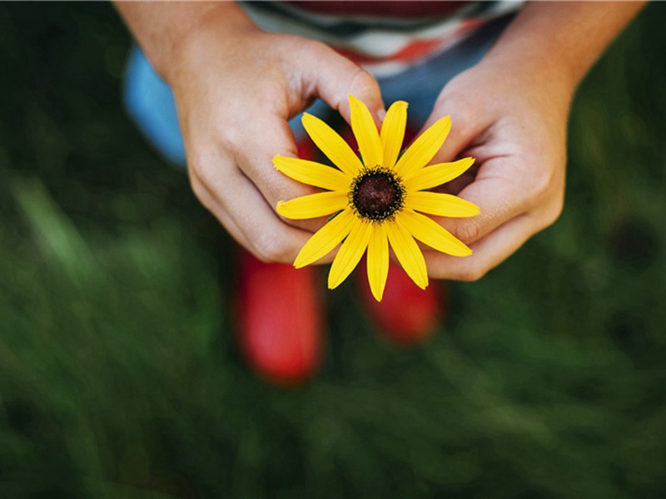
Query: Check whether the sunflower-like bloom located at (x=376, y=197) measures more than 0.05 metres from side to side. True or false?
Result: true
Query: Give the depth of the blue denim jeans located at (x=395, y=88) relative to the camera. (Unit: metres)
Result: I'd say 0.659 metres.
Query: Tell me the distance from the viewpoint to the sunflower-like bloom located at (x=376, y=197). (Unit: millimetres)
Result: About 463 millimetres from the camera.
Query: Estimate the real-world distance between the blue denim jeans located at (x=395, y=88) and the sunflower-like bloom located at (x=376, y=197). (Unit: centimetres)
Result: The distance is about 21.0 centimetres.
